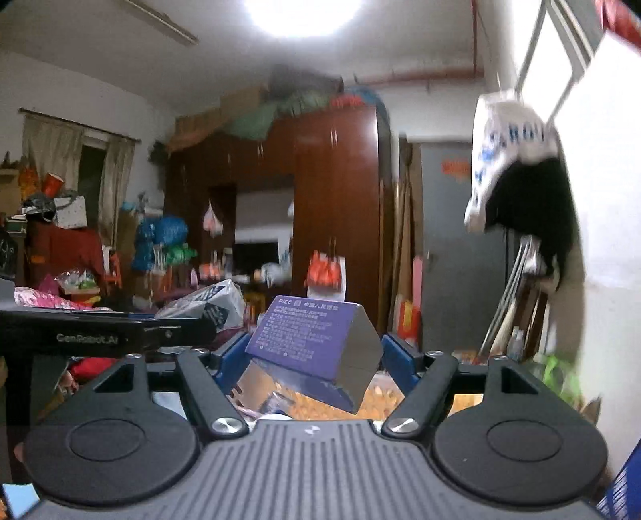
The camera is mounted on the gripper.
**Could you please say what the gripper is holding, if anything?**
A small purple and white box.

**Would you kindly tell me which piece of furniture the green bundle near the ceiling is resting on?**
On top of the brown wardrobe.

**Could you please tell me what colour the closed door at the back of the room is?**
The closed door is grey.

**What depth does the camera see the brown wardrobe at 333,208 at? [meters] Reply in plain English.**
It's roughly 2.47 m from the lens.

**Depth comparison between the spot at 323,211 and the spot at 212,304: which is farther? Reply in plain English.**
Probably the spot at 323,211.

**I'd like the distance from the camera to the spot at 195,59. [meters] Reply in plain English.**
That's 2.62 m.

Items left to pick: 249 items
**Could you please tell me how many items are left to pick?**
249 items

